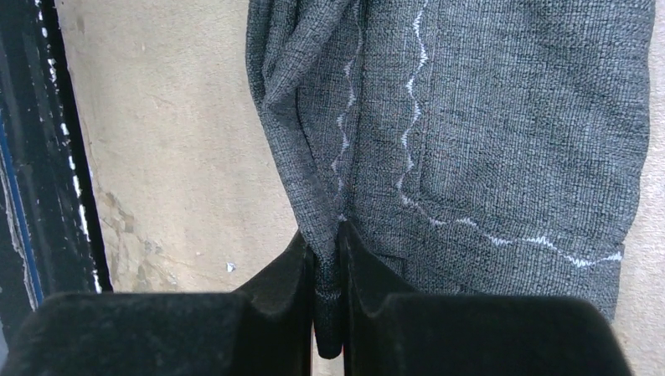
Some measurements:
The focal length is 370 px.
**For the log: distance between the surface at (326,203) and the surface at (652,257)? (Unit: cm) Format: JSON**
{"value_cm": 11.3}

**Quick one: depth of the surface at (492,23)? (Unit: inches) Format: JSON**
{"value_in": 4.7}

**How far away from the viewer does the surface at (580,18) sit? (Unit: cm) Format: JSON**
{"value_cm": 10.7}

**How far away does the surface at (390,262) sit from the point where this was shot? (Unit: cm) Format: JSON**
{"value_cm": 14.4}

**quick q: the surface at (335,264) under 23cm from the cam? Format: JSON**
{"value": true}

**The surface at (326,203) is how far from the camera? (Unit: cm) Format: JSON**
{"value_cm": 12.9}

